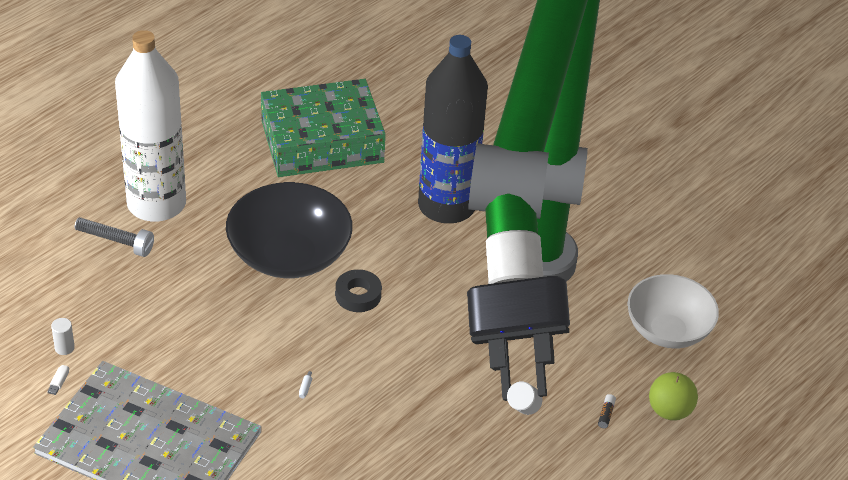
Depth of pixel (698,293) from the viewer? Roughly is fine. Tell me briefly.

Depth: 2.5 m.

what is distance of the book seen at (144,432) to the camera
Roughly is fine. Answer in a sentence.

That's 2.3 m.

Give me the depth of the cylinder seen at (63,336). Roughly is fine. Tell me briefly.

Estimated at 2.4 m.

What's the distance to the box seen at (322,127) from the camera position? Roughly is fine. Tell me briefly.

Approximately 2.7 m.

